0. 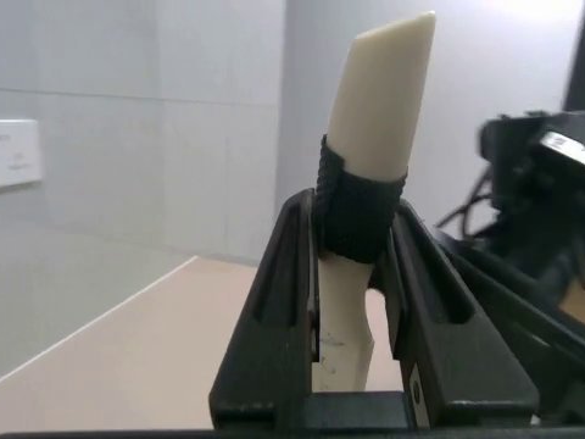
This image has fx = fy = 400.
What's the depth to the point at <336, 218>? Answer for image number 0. ~93 mm
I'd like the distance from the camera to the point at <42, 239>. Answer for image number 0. ~568 mm
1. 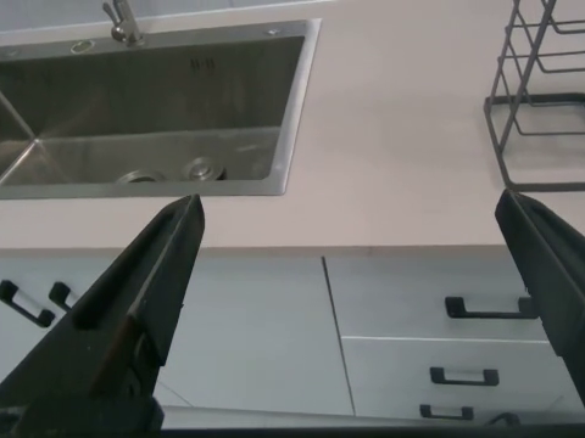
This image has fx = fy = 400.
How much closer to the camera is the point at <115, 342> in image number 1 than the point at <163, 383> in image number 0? 463 mm
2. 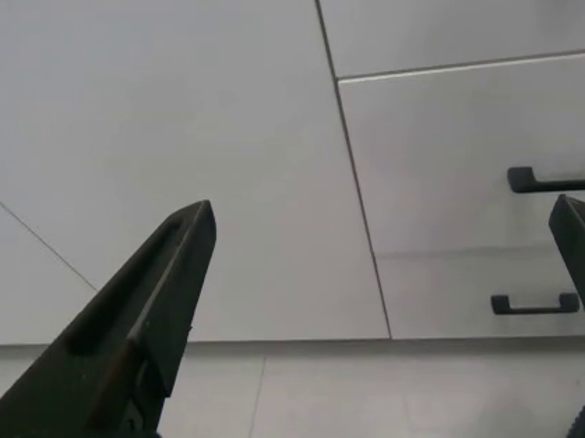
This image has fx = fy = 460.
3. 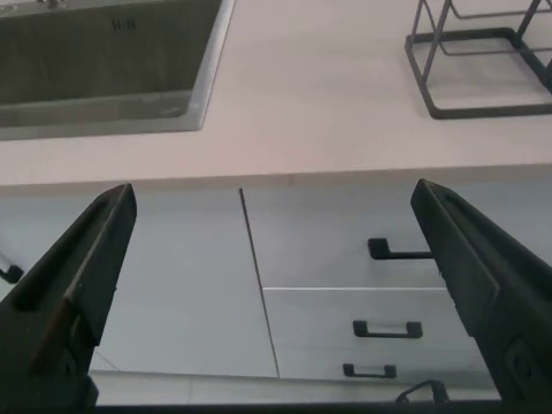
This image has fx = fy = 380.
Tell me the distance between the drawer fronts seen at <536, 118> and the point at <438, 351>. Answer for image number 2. ~514 mm
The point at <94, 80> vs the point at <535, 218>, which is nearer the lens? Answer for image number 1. the point at <535, 218>
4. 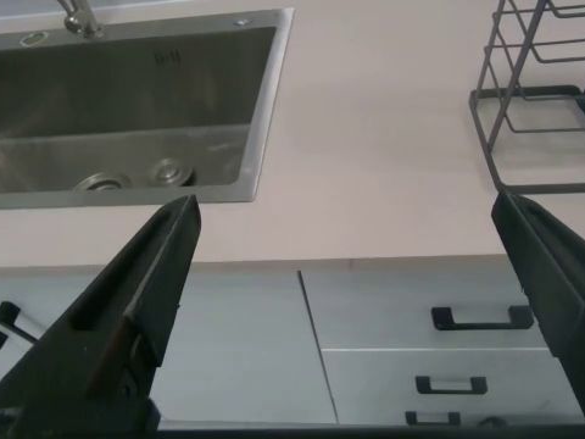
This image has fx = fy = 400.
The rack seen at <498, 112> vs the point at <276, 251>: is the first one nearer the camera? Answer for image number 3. yes
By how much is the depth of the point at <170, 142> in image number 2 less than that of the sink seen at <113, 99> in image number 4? 293 mm
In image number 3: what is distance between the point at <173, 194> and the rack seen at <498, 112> ~302 mm
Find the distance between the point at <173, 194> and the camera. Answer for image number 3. ~336 mm
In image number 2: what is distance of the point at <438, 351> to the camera ~735 mm
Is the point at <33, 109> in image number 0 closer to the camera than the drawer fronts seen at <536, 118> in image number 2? no
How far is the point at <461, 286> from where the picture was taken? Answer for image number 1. ~391 mm
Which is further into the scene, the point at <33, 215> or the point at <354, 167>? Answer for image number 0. the point at <33, 215>
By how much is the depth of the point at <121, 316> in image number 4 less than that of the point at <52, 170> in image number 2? 361 mm
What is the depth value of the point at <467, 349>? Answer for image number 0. ~65 mm
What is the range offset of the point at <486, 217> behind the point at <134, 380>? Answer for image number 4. ~209 mm
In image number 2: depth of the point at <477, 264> ~482 mm
